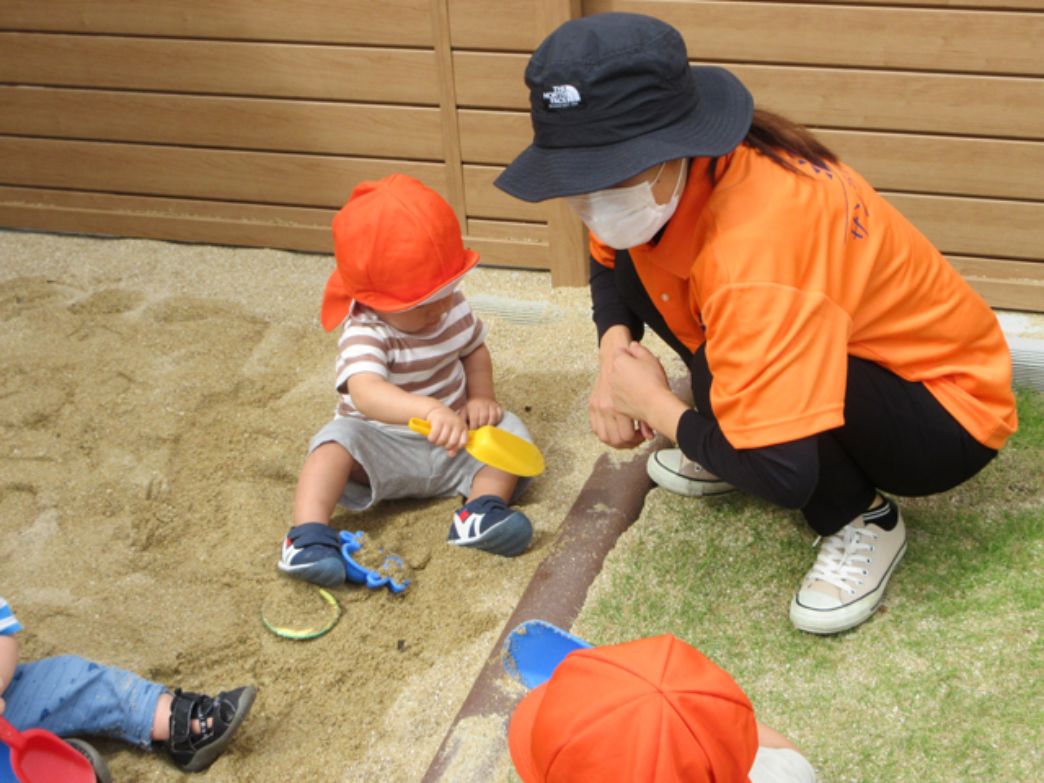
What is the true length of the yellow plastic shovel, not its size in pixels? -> 0.21 meters.
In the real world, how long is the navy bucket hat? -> Around 0.29 meters long.
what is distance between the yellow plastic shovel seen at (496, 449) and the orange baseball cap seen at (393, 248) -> Roughly 0.34 meters in a straight line.
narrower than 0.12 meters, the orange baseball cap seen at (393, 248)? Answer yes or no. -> no
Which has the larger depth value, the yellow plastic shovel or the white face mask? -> I think the yellow plastic shovel.
